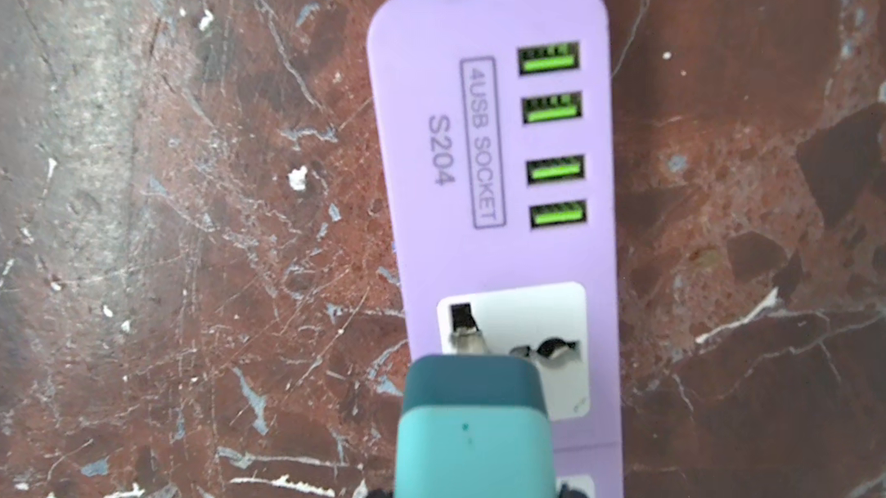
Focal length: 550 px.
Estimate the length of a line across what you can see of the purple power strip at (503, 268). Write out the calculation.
Real size: about 4.7 cm
Edge pixels: (399, 272), (615, 264)
Size in the image = sqrt((615 - 399)^2 + (272 - 264)^2) = 216 px
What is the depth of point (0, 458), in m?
0.16
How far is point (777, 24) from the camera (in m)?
0.14
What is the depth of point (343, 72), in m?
0.14
